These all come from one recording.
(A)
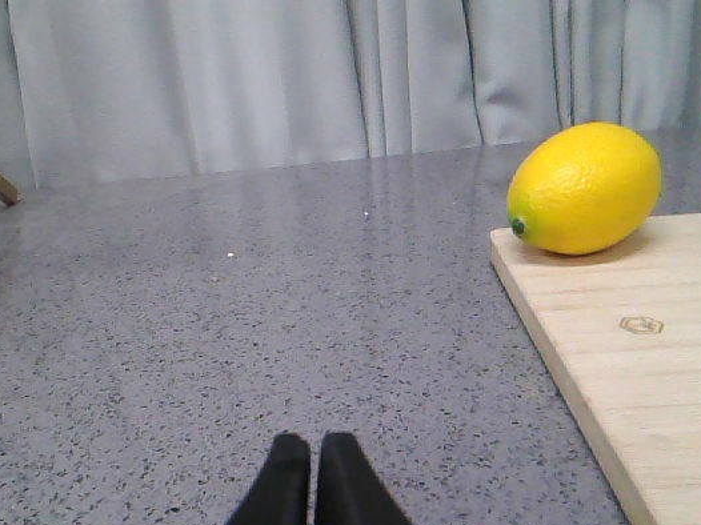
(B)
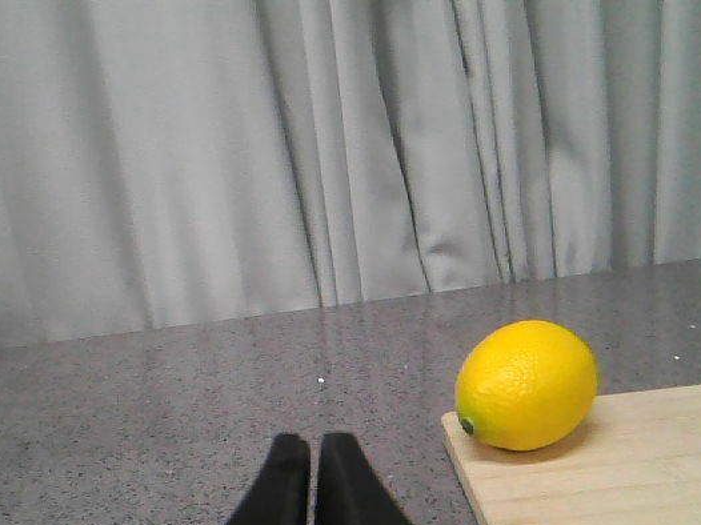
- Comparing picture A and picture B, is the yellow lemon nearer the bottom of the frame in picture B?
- yes
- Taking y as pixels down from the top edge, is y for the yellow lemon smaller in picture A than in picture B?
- yes
